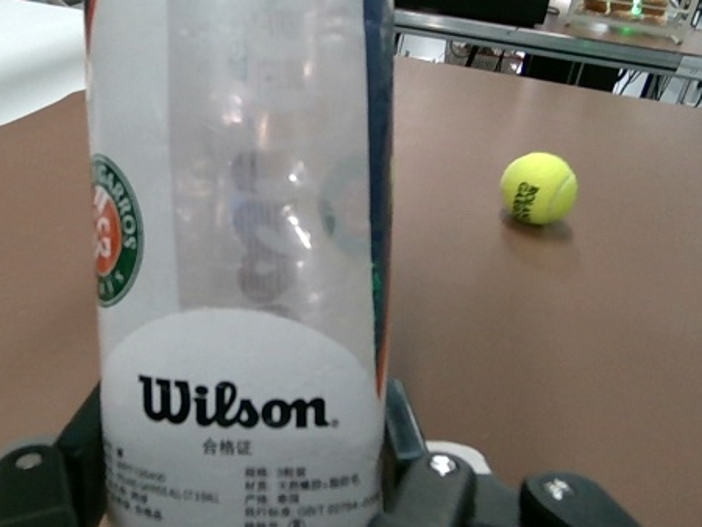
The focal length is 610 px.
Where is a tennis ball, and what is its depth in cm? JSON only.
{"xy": [537, 181], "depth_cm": 55.2}
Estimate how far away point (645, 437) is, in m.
0.351
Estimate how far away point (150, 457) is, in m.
0.108
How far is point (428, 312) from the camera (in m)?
0.438
